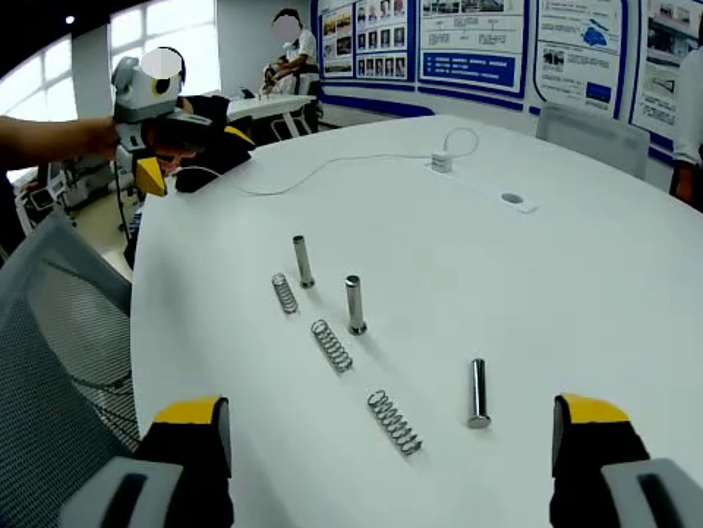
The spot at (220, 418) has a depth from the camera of 9.7 cm.
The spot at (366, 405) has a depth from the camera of 21.4 cm.
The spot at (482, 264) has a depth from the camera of 33.6 cm.
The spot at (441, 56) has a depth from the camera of 223.9 cm.
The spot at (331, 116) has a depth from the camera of 439.6 cm.
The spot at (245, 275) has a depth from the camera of 35.6 cm.
